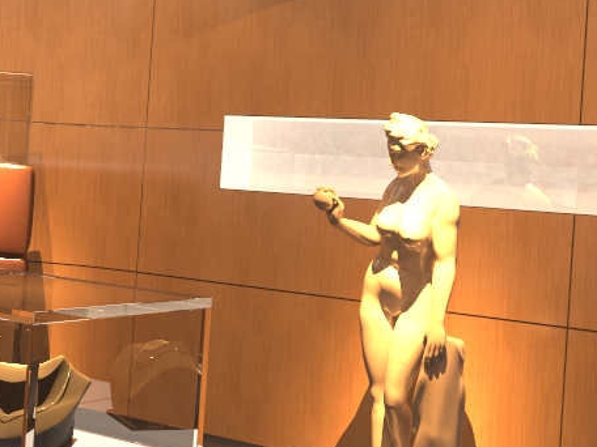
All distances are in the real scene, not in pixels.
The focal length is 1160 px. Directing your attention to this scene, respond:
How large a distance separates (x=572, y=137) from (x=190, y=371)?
10.4 feet

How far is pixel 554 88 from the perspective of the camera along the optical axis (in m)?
5.41

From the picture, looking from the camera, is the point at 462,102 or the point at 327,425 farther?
the point at 327,425

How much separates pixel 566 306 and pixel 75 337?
3.49 metres

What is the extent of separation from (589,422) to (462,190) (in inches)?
47.2

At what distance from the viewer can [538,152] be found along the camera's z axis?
215 inches

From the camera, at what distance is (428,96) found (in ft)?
18.8

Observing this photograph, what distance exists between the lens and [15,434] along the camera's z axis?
2.23 metres

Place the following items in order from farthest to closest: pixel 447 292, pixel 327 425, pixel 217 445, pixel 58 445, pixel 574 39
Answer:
pixel 217 445, pixel 327 425, pixel 574 39, pixel 447 292, pixel 58 445

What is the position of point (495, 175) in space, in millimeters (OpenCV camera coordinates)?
(923, -228, 5560)

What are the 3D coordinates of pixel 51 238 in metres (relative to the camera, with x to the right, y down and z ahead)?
(-1.47, 0.09, 6.83)

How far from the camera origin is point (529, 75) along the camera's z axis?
5.47 meters

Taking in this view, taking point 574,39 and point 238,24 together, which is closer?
point 574,39

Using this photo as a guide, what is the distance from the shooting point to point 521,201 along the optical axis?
5.50m

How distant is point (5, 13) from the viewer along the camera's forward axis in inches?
267

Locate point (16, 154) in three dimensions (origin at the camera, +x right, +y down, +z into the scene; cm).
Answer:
(-150, -36, 606)

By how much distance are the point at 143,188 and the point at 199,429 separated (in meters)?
4.02

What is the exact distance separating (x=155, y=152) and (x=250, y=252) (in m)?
0.86

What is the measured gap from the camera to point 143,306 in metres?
2.50

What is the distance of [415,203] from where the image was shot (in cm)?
504

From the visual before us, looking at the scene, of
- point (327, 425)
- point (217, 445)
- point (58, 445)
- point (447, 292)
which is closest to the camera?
point (58, 445)

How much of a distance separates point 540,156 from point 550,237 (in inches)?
14.8

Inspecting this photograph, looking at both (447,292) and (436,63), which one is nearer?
(447,292)
